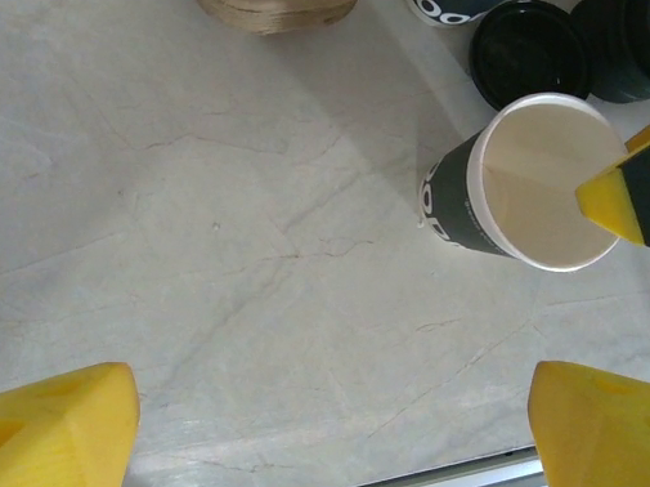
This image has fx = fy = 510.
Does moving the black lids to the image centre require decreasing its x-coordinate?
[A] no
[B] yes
B
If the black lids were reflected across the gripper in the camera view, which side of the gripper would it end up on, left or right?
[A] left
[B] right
A
